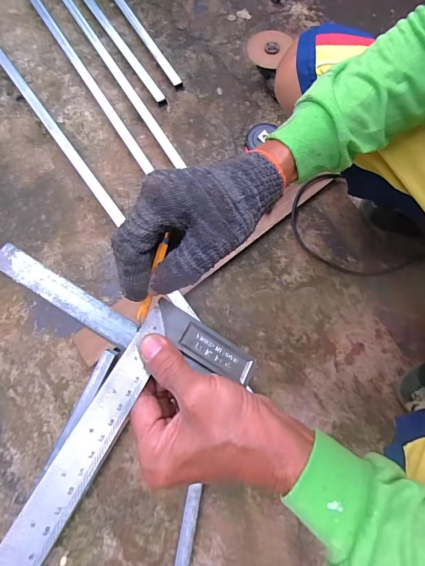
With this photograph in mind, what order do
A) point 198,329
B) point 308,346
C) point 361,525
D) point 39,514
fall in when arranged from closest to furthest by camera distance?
point 361,525
point 39,514
point 198,329
point 308,346

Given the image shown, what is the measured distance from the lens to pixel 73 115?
674 mm

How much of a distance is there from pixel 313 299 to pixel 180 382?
404 millimetres

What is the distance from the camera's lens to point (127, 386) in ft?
0.893

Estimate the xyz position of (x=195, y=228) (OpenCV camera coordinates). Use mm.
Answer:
(-10, -42, 236)

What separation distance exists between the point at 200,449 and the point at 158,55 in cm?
74.3

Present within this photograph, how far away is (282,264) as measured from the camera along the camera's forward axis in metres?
0.609

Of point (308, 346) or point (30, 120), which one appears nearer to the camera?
point (308, 346)

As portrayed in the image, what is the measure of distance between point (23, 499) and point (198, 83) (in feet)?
2.572

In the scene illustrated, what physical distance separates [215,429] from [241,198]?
152mm

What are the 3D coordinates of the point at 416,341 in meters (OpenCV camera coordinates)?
(0.359, 0.092, 0.581)

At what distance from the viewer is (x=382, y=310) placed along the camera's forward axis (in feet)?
1.931

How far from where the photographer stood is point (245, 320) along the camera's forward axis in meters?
0.605

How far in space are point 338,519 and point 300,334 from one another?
1.255 feet

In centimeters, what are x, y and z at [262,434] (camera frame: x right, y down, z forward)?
(3.6, 9.3, 24.1)

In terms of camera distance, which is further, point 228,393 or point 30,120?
point 30,120

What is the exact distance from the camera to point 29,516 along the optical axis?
0.241 m

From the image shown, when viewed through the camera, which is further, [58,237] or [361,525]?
[58,237]

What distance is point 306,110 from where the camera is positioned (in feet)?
0.822

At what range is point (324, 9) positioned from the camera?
66.3cm

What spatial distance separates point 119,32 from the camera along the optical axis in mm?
687

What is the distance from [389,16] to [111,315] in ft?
3.116

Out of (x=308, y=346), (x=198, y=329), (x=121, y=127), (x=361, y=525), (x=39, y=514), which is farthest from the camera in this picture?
(x=121, y=127)
